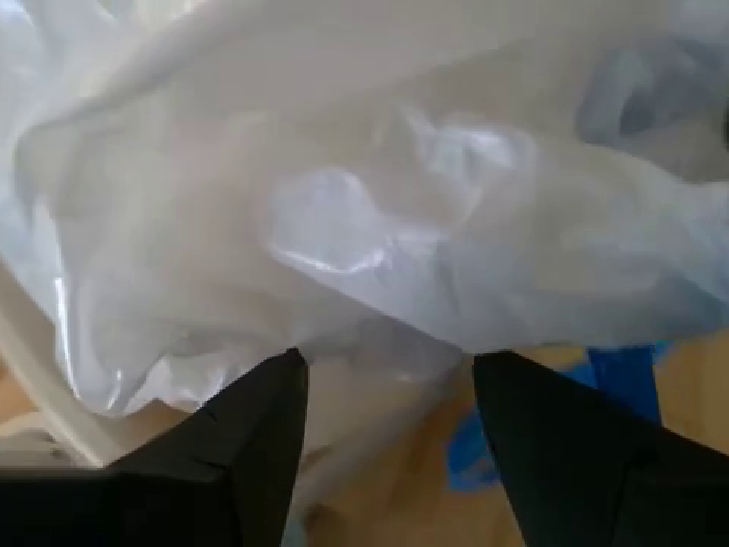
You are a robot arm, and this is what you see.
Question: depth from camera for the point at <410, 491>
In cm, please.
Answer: 36.5

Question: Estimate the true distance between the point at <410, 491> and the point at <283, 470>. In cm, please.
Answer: 31.4

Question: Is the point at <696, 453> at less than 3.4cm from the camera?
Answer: no

